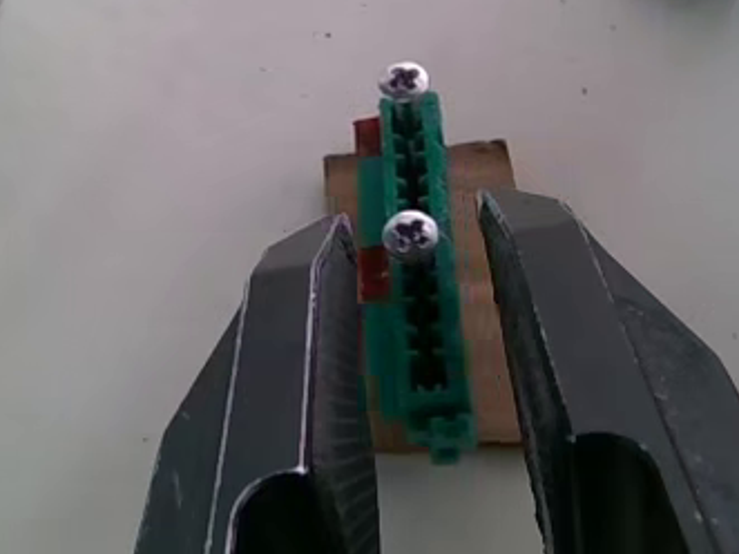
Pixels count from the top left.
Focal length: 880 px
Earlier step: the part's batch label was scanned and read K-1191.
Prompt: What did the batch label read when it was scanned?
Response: The batch label read K-1191.

Prompt: Range to the spot at pixel (x=559, y=39)? Report lengths in inches.
Response: 5.3

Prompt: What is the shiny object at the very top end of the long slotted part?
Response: A cross-head screw

Prompt: Is the green screw block located at (x=411, y=287) more than 2 in from where the picture was taken?
Response: yes

Prompt: Check whether the distance from the camera to the spot at pixel (x=443, y=371) is below 5.4 in.
Response: yes

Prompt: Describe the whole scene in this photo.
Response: Two dark gripper jaws reach in from the bottom of the picture on either side of a green, slotted plastic part with two screws in it. The part is over a brown, cardboard-like piece, with some red pieces along its left side. Everything is set against a plain, pale surface.

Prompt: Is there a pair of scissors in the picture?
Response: No, there are no scissors in the picture.

Prompt: Could you estimate how far the spot at pixel (x=543, y=159) is from the camera? Report lengths in inches.
Response: 5.0

